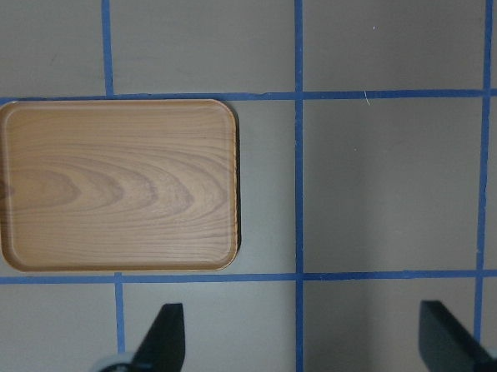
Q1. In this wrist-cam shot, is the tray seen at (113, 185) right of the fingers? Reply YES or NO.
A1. NO

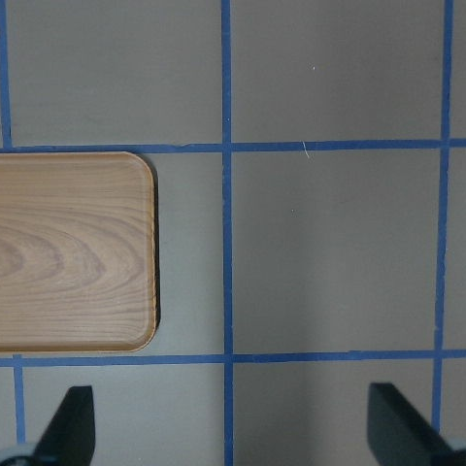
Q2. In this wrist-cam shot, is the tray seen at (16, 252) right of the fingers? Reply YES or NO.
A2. NO

